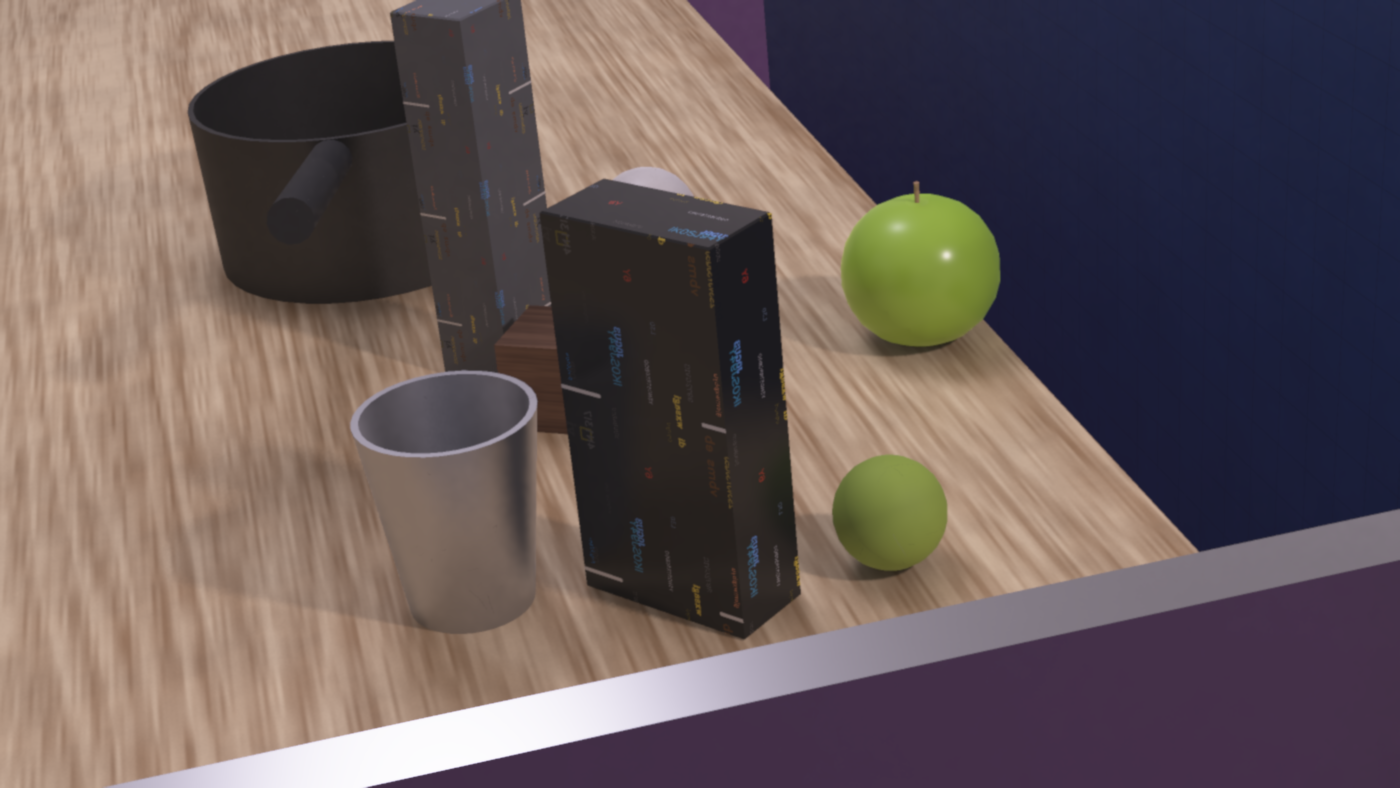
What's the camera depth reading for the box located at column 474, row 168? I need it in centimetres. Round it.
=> 104
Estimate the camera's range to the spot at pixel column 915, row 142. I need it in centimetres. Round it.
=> 223
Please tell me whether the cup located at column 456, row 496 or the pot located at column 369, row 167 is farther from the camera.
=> pot
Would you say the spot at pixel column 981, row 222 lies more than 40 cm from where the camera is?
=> yes
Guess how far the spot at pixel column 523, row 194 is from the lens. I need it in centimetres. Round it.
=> 107
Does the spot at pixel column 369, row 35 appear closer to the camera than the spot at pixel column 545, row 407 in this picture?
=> no
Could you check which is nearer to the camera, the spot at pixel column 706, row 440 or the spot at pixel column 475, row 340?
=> spot at pixel column 706, row 440
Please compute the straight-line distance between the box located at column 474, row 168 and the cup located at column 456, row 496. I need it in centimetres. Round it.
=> 24
